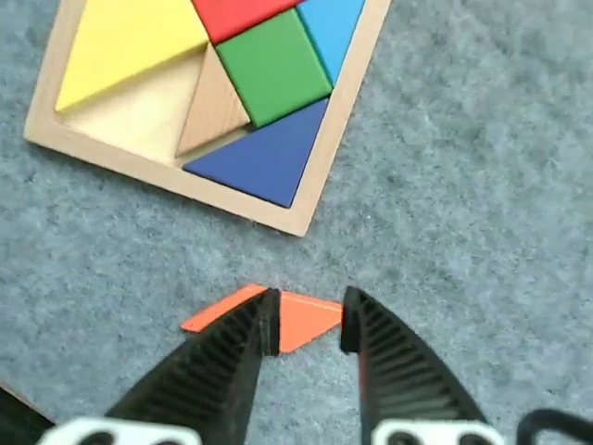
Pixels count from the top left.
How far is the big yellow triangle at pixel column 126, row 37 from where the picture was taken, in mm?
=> 161 millimeters.
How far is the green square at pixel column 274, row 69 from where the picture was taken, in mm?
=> 163 millimeters.
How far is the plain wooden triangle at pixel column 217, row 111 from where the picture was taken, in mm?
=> 165 millimeters.
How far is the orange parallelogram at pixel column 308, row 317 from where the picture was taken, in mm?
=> 179 millimeters.
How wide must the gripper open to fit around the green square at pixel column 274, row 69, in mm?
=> 34 millimeters.
